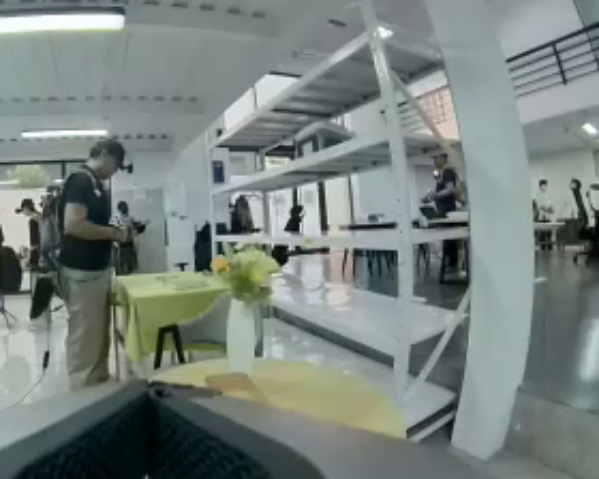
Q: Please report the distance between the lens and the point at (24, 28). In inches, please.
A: About 51.5 inches.
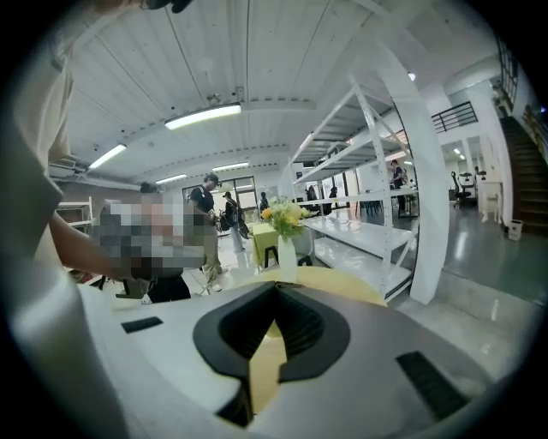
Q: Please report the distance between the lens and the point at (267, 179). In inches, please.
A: About 198.8 inches.
